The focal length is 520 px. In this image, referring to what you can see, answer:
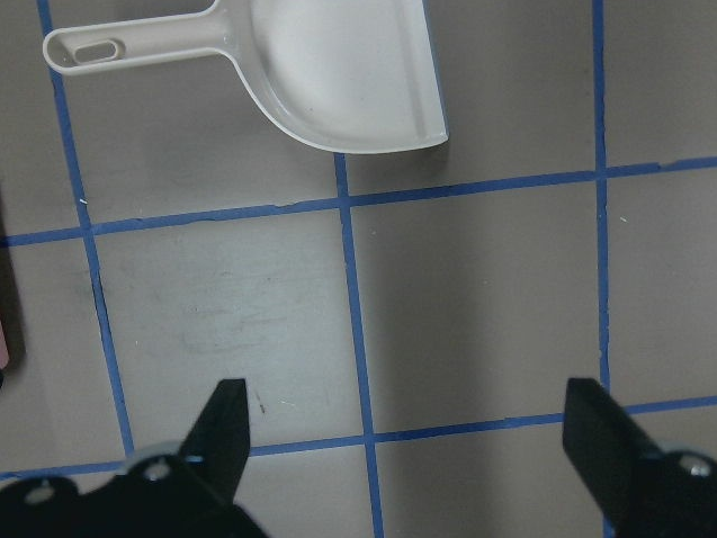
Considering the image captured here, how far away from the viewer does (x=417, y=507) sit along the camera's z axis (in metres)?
0.510

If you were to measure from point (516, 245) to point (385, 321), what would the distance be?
143 millimetres

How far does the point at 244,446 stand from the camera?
0.132 meters

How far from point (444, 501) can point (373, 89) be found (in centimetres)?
39.5

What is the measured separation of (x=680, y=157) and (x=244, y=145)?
409mm

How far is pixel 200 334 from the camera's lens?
0.493m

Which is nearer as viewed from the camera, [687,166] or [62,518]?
[62,518]

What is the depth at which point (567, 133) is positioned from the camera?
486 mm

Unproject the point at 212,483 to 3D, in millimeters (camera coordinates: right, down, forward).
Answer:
(-28, 41, 101)

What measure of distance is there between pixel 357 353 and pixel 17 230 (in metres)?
0.334

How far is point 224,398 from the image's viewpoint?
12.5 cm

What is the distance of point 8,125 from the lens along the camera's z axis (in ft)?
1.545

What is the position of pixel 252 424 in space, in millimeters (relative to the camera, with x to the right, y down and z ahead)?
(-101, 149, 500)

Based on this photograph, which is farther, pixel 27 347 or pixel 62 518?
pixel 27 347

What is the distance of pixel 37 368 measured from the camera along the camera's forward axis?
1.617 ft

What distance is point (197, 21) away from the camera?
0.433 metres

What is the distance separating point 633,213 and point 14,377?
0.607 metres

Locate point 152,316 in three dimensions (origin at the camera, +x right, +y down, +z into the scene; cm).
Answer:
(-19.3, 4.5, 49.0)

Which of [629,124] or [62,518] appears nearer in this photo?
[62,518]

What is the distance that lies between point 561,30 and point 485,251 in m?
0.215

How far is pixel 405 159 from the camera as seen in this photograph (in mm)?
483
